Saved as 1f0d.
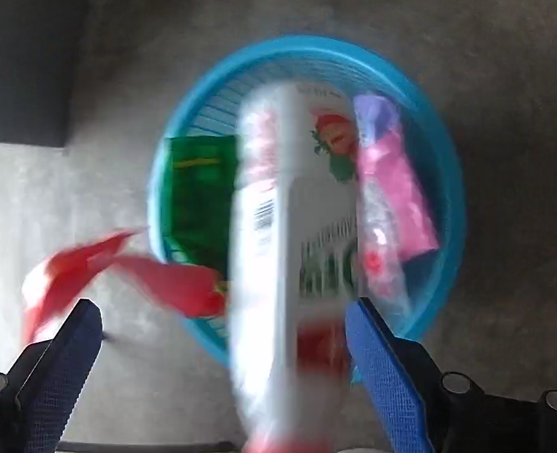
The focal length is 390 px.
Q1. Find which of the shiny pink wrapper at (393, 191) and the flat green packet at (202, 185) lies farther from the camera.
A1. the flat green packet

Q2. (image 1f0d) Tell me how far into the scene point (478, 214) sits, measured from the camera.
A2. 35.5 cm

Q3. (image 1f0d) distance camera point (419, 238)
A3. 22.5 cm

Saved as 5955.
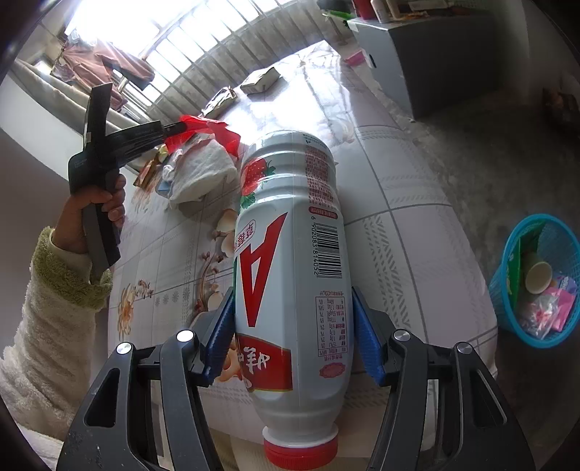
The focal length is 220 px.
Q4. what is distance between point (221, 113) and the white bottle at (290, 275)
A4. 39.8 cm

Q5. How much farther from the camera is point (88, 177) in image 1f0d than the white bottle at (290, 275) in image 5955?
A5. 63.7 cm

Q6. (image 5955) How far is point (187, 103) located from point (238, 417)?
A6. 237.0 cm

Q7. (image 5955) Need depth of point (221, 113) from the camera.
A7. 35.9 cm

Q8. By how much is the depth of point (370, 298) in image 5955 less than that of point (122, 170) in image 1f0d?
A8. 55.4 cm

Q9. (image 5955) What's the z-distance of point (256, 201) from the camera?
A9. 10.4 cm

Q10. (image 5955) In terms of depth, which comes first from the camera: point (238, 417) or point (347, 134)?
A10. point (238, 417)

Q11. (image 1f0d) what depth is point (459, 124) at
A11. 36.2 cm

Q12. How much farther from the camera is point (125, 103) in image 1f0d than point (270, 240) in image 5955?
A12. 56.0 cm

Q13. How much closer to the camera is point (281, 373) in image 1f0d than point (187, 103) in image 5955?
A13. 152.7 cm

